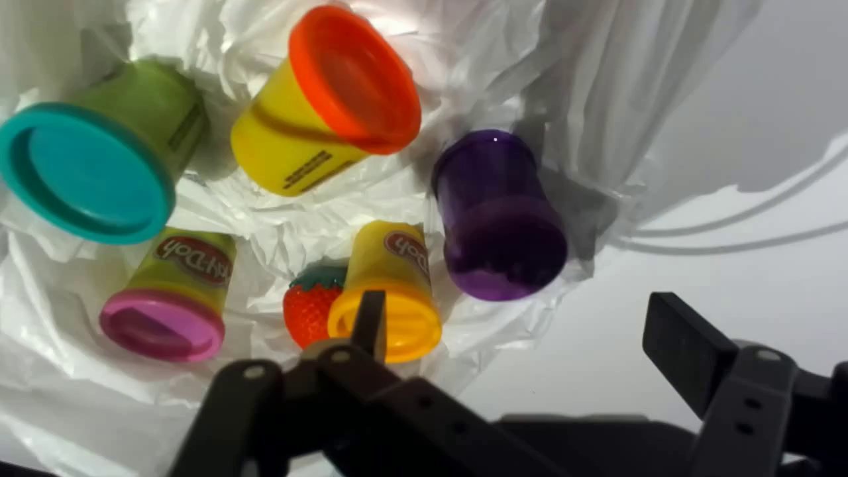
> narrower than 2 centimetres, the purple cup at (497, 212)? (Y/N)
N.
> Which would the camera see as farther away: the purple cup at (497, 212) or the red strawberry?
The red strawberry.
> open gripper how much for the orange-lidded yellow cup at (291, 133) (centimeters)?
4.6 centimetres.
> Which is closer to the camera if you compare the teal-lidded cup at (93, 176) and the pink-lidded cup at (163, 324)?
The teal-lidded cup.
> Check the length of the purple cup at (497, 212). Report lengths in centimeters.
6.8 centimetres.
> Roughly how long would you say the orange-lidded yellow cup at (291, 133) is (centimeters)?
6.4 centimetres.
